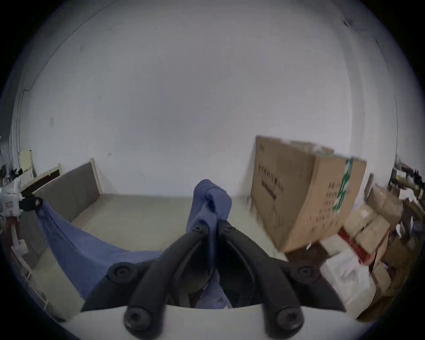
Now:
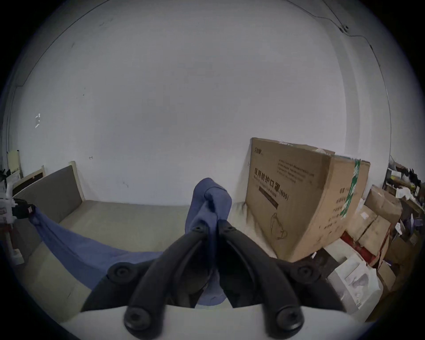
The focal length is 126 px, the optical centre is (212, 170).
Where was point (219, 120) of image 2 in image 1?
[226, 121]
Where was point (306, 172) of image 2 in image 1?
[297, 169]
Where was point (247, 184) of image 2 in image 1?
[252, 178]
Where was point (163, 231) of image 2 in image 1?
[176, 218]
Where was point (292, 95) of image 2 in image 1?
[294, 95]
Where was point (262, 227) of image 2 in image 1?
[263, 217]
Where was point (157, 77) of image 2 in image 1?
[168, 82]
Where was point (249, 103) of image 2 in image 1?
[253, 104]
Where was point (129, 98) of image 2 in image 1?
[143, 101]
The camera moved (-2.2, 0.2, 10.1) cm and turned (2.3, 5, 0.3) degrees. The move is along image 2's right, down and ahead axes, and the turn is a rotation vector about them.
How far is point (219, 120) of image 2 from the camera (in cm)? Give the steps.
Same point in image 1: (226, 121)
Lens distortion: small
With the camera's turn undone = (226, 121) rotated by (-2.3, -5, -0.3) degrees = (215, 127)
Shift in y = 127 - 120 = 7 px, too small to triangulate
Depth ≈ 76.8 cm
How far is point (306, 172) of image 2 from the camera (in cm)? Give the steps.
Same point in image 1: (297, 169)
Lens distortion: too large to triangulate
Depth ≈ 35.7 cm
